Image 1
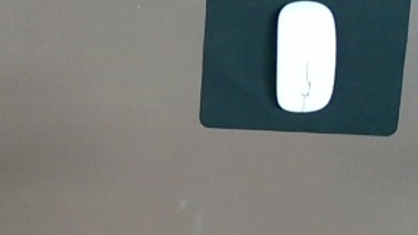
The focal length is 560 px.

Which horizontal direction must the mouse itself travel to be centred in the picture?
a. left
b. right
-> a
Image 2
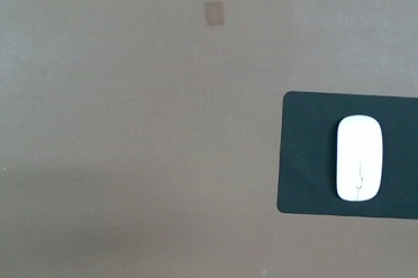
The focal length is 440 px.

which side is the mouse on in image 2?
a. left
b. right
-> b
